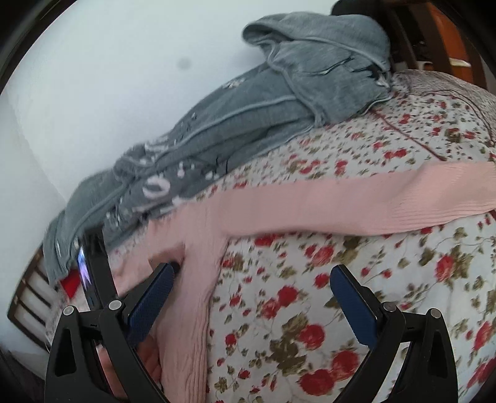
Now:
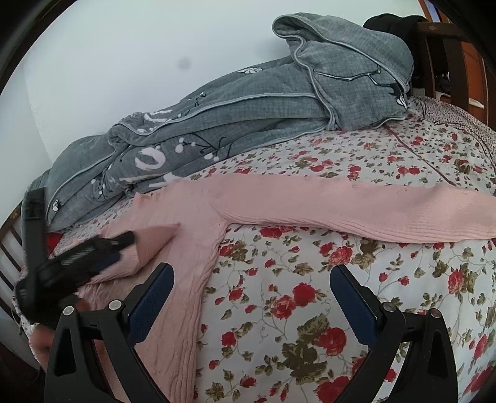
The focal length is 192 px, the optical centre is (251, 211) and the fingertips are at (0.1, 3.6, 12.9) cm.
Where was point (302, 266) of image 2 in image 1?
[287, 270]
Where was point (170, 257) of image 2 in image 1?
[182, 275]
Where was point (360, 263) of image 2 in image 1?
[342, 260]
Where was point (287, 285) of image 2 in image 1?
[273, 289]
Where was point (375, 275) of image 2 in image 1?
[357, 271]
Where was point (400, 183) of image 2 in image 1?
[385, 170]
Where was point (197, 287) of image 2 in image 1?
[204, 299]
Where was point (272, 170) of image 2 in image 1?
[266, 180]
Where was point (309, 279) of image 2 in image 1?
[292, 282]
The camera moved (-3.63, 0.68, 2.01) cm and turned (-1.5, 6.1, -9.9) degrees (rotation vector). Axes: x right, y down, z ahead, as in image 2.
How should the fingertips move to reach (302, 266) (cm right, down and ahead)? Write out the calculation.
Same point in image 1: (287, 270)
Lens distortion: small
Without the rotation = (287, 270) rotated by (1.5, -6.1, 9.9) degrees = (256, 267)
Disparity in x = 256 - 302 = -46 px
Pixels from centre = 256 - 251 = 5 px
Depth = (focal length × move right - pixels from centre × move ahead) / disparity = (192 × (-3.63) - 5 × 2.01) / (-46) = (-696.96 - 10.05) / (-46) = -707.01 / (-46) = 15.4 cm
Right of the camera ≈ 4.3 cm
Down from the camera ≈ 4.6 cm
Offset = (right, down, depth) - fingertips = (4.3, 4.6, 15.4) - (0.1, 3.6, 12.9) = (4.2, 1.0, 2.5) cm
If I closed now, would that point be between the fingertips? no
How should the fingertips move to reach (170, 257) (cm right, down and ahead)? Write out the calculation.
Same point in image 1: (182, 275)
Lens distortion: small
Without the rotation = (182, 275) rotated by (1.5, -6.1, 9.9) degrees = (148, 257)
Disparity in x = 148 - 170 = -22 px
Pixels from centre = 148 - 251 = -103 px
Depth = (focal length × move right - pixels from centre × move ahead) / disparity = (192 × (-3.63) - (-103) × 2.01) / (-22) = (-696.96 - (-207.03)) / (-22) = -489.93 / (-22) = 22.3 cm
Right of the camera ≈ -10.4 cm
Down from the camera ≈ 5.9 cm
Offset = (right, down, depth) - fingertips = (-10.4, 5.9, 22.3) - (0.1, 3.6, 12.9) = (-10.5, 2.3, 9.4) cm
If I closed now, would that point be between the fingertips? no
